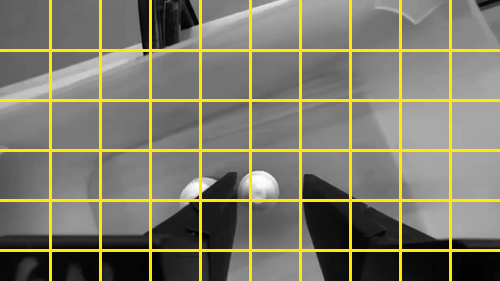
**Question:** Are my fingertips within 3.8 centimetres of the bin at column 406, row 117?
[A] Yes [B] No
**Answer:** B

